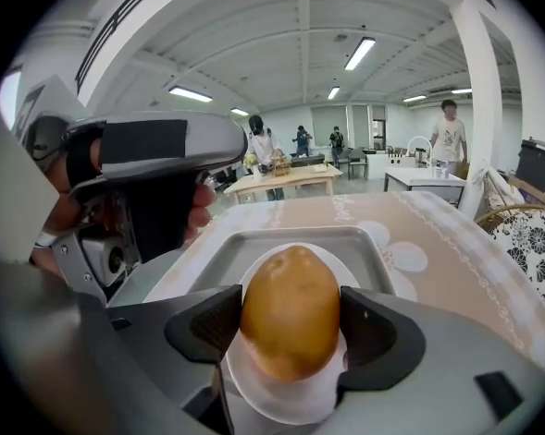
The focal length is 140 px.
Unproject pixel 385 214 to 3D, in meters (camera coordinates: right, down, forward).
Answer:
(0.231, -0.007, 0.236)

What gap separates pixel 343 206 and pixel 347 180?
3.708 meters

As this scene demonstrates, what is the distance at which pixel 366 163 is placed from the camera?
9.762 feet

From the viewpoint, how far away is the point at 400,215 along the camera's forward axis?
0.719ft

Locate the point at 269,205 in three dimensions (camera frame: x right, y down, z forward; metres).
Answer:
(-0.008, -0.033, 0.388)

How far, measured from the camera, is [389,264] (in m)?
0.149

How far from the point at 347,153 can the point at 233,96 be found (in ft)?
11.404

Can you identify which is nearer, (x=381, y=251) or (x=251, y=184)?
(x=381, y=251)

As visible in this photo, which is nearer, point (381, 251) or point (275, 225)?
point (381, 251)

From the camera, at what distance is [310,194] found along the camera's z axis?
9.556 ft

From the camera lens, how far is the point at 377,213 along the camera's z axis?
24.6 cm

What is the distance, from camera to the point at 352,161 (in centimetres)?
339.5

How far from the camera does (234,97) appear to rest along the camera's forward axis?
3167 millimetres

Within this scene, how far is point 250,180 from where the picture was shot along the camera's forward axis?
1.853 m

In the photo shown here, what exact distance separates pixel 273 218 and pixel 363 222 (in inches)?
7.55

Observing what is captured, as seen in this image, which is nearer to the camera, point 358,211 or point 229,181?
point 358,211

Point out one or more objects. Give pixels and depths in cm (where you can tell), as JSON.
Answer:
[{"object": "small white plate", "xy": [279, 403]}, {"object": "yellow-brown potato", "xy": [289, 303]}, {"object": "grey tray", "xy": [360, 240], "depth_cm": 18.7}]

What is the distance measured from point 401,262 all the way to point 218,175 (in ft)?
17.298
